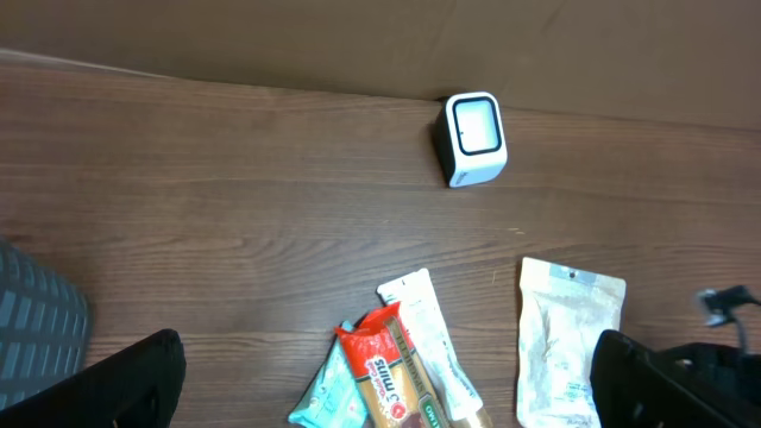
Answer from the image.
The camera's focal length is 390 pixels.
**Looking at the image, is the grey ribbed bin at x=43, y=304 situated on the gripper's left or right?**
left

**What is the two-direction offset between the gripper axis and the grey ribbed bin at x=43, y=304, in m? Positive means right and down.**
(-0.313, 0.157)

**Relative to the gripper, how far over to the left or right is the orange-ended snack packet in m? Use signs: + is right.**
-0.005

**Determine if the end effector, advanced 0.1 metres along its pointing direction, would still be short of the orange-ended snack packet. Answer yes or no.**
Yes

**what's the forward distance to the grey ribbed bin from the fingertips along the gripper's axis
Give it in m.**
0.208

